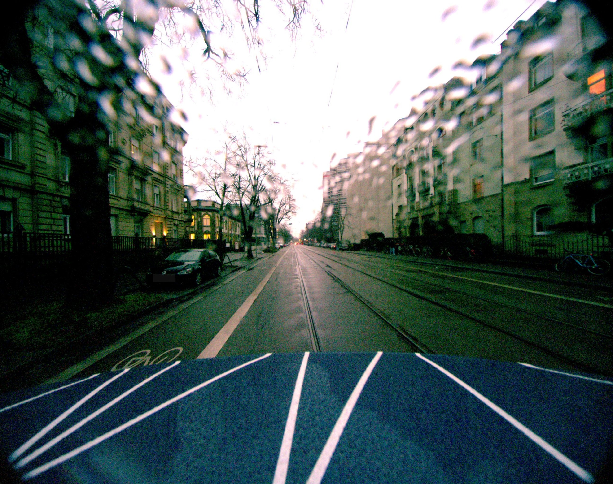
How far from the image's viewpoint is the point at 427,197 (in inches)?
1125

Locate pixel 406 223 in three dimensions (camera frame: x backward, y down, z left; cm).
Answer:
(-2948, -282, -1351)

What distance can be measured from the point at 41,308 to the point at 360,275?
35.3ft

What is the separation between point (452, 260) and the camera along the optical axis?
50.3 feet

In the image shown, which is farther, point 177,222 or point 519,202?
point 177,222

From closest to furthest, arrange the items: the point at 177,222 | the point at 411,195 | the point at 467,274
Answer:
the point at 467,274 < the point at 177,222 < the point at 411,195

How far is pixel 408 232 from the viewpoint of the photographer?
28868mm

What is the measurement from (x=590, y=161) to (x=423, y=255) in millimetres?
10701

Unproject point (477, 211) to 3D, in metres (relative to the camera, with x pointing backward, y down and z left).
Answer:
(-20.36, -3.14, -16.07)

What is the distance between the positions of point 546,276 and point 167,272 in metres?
15.0

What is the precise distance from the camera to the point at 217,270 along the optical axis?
10.9 meters

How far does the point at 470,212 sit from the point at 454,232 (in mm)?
4703

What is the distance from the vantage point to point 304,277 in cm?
1001

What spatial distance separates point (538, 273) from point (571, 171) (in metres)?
7.67

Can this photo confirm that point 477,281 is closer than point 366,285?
No

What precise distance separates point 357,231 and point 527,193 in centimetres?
4969

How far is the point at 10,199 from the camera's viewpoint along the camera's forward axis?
11139mm

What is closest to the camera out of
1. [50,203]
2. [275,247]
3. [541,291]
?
[541,291]

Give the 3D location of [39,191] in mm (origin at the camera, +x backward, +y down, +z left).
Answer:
(-12150, -2983, 15160)

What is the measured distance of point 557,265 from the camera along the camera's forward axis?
9.23m

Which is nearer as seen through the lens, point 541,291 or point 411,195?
point 541,291

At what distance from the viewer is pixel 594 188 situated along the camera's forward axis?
12178 millimetres

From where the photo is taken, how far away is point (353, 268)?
13.4 m
